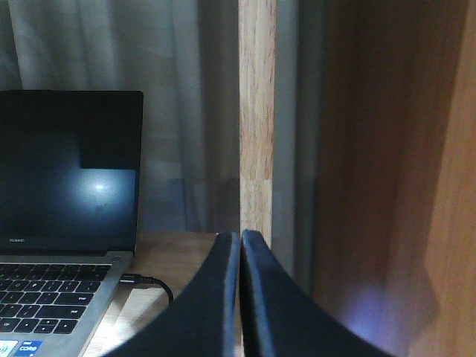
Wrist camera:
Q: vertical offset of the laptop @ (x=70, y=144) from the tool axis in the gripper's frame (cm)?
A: 8.1 centimetres down
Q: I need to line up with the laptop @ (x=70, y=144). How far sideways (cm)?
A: 21.9 centimetres left
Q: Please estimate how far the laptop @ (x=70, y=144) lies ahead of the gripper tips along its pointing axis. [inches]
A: about 14.6 inches
